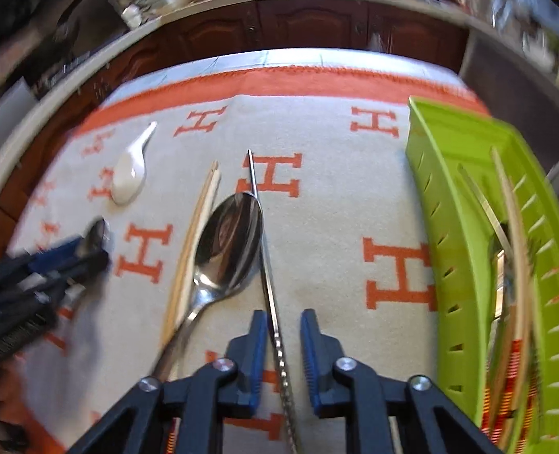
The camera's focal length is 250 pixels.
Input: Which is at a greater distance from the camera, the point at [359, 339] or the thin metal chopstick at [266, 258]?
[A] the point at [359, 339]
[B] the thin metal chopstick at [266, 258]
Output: B
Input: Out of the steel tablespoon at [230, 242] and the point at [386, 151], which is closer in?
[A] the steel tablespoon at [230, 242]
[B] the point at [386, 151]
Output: A
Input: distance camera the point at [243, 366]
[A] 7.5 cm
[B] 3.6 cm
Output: A
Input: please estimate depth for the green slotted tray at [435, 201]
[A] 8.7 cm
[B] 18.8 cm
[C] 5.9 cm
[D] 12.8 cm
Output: D
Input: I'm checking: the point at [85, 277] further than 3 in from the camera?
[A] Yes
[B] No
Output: A
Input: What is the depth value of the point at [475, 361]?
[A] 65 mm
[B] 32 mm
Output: A
